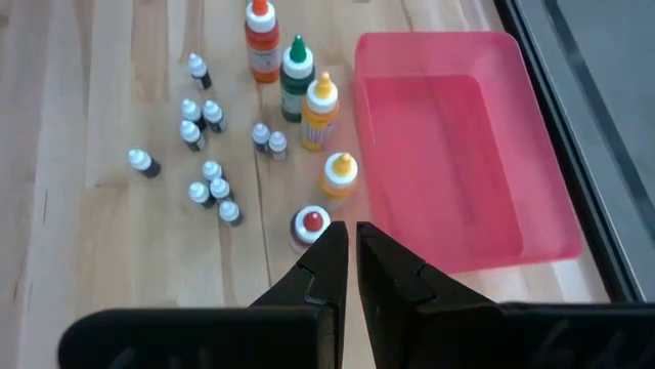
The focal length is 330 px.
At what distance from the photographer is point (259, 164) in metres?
0.366

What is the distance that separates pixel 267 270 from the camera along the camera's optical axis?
1.093 ft

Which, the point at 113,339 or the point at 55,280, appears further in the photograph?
the point at 55,280

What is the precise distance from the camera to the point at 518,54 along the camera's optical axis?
0.367 m

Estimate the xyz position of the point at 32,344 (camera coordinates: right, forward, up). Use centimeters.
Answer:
(-26.1, 29.3, -14.3)

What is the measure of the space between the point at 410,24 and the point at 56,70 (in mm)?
436

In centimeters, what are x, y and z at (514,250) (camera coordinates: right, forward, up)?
(20.9, 36.6, -7.3)

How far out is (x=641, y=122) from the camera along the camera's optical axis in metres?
1.481

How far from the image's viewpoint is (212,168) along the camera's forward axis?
31.5 cm

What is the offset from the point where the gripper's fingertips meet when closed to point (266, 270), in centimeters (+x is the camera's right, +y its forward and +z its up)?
(-7.0, 22.4, -6.7)

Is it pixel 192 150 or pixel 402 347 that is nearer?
pixel 402 347

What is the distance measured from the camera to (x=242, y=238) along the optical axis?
0.340 m

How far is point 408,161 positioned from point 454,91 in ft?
0.391

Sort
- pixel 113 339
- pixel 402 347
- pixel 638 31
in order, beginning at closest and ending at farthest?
pixel 113 339 < pixel 402 347 < pixel 638 31

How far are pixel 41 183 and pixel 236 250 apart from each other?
211mm

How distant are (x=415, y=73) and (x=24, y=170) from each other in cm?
45.0

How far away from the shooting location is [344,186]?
272 mm

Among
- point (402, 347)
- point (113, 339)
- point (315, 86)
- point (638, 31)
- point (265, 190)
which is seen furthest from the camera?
point (638, 31)

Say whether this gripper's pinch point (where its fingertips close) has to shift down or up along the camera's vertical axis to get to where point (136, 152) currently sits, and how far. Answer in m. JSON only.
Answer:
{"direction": "up", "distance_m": 0.048}

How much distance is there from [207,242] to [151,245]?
0.176 feet

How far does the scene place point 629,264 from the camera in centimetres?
35.8

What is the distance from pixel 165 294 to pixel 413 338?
31.7cm

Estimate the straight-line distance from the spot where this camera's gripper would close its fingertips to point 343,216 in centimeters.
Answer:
24.9

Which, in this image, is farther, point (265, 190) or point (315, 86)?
point (265, 190)

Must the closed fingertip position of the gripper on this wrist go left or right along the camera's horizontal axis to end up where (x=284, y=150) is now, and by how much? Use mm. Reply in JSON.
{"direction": "left", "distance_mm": 54}

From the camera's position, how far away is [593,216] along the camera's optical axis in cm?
37.0

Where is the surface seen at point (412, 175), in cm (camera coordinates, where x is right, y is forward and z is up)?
(10.0, 38.1, 1.0)
